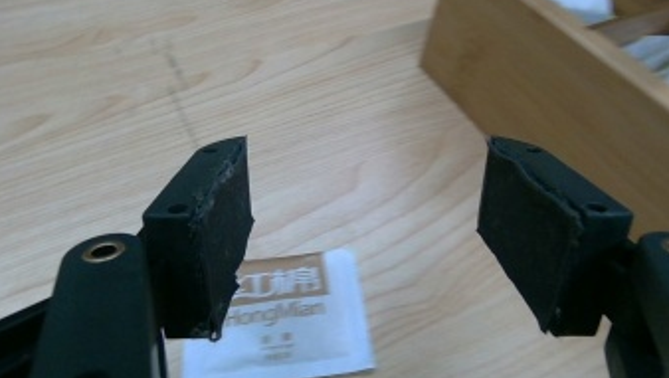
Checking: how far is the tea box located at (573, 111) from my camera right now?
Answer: Depth: 18.2 cm.
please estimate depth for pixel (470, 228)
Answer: Looks like 19.9 cm.
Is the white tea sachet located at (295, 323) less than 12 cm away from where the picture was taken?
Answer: No
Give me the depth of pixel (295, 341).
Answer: It's about 16.4 cm away.
